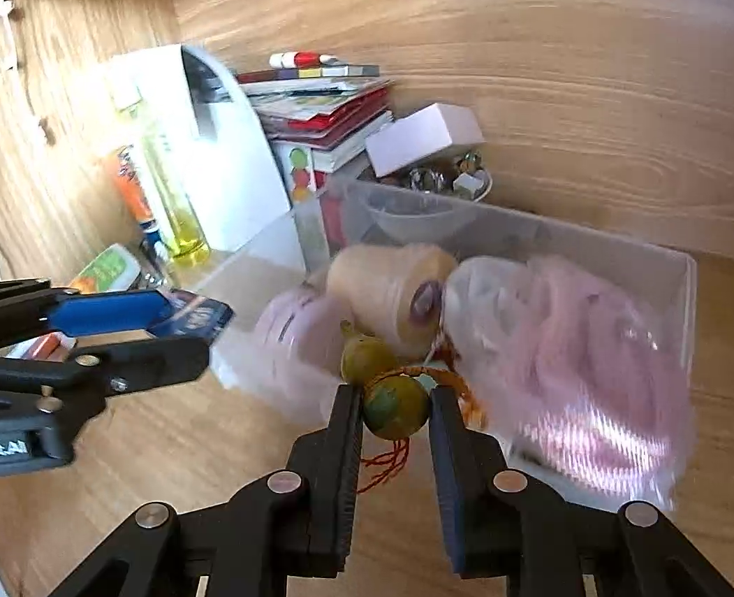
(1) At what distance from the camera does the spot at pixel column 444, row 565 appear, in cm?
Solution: 17.1 cm
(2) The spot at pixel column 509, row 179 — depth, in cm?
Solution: 35.4 cm
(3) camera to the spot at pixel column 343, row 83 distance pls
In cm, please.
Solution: 29.2 cm
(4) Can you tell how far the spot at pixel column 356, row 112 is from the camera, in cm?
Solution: 31.0 cm
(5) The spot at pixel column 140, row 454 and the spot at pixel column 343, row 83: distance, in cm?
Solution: 29.7 cm
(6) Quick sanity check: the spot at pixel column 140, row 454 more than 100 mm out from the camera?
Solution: Yes
